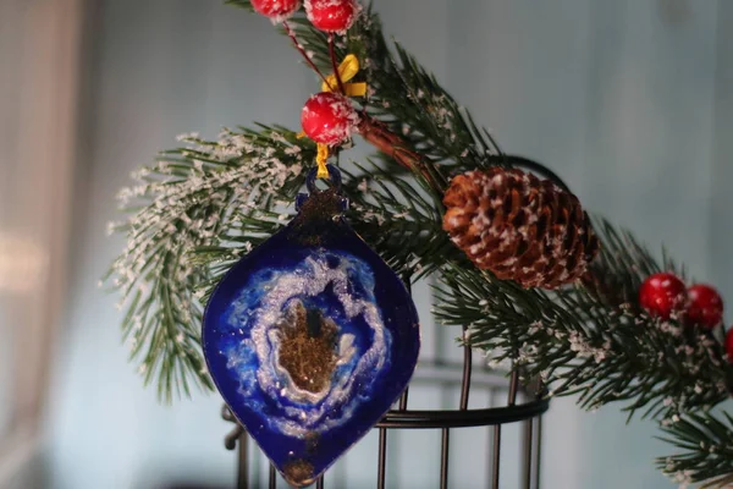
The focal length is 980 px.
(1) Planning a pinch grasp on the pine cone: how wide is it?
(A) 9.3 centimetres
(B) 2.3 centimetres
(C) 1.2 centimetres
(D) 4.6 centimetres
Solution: B
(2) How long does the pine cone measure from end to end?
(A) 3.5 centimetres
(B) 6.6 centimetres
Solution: A
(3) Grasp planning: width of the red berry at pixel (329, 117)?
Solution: 1.2 centimetres
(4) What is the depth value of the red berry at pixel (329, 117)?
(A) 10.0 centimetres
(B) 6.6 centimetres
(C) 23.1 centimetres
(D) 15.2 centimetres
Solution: C
